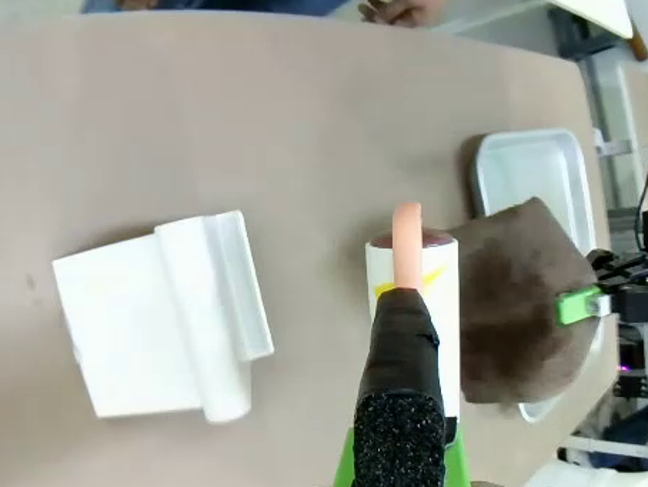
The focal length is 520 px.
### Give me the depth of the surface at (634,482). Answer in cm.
The surface at (634,482) sits about 71.1 cm away.

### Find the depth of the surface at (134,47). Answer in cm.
It's roughly 33.5 cm from the lens.

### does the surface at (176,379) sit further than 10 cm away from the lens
Yes

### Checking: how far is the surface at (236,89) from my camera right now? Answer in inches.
The depth is 15.2 in.

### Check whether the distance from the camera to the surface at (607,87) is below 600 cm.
Yes

